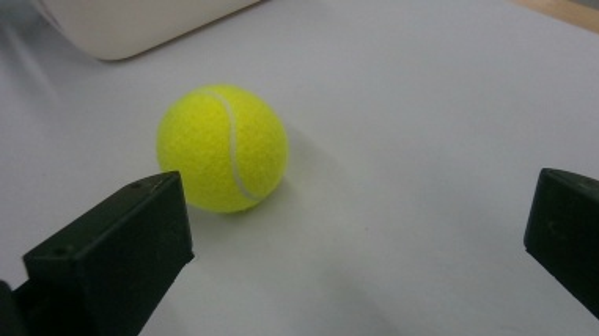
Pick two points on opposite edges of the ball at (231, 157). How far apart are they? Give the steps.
Physical size ≈ 6.3 cm
Edge pixels: (182, 96), (264, 197)
Size in pixels = √((264 - 182)² + (197 - 96)²) = 130 px
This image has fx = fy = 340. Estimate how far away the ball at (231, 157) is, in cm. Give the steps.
Distance = focal length × physical size / size in pixels = 340 × 6.3 / 130 = 16.5 cm
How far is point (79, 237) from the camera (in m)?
0.060
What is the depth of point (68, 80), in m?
0.281
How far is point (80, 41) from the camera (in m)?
0.271
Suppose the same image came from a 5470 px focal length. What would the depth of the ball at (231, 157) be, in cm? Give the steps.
Distance = focal length × physical size / size in pixels = 5470 × 6.3 / 130 = 265.1 cm
